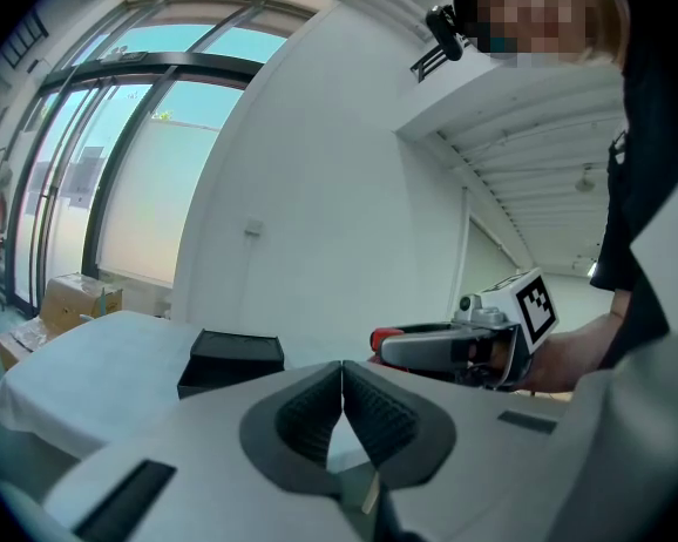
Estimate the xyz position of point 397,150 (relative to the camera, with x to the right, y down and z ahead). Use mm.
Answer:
(474, -1001, 1271)

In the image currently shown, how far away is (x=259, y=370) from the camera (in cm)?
39.7

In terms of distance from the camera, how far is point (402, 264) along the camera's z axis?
1339 millimetres

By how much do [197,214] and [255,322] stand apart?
0.673 metres

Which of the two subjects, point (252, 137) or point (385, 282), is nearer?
point (252, 137)

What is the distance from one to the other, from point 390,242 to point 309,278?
0.654 meters

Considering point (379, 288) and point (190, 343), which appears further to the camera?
point (379, 288)

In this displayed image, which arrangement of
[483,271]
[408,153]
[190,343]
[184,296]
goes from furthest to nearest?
[483,271] → [408,153] → [184,296] → [190,343]

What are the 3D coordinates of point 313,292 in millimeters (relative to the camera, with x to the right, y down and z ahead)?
(-154, 133, 1070)

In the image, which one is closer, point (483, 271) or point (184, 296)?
point (184, 296)

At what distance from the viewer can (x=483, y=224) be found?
210.0cm

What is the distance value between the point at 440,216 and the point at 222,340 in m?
1.841

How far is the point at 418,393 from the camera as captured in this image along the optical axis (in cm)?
6.0

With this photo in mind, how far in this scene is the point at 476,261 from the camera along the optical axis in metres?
2.151

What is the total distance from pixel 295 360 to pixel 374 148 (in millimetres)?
1458

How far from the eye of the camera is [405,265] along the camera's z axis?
1.352 metres

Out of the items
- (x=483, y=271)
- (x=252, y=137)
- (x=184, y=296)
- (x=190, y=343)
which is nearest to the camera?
(x=190, y=343)

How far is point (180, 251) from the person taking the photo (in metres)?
0.751

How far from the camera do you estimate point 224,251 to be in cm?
86.5

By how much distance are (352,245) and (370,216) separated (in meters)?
0.253

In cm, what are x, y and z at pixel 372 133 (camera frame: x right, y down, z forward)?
(25.3, -107.6, 117.2)

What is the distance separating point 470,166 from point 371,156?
139.3cm

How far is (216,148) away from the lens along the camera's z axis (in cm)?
77.9
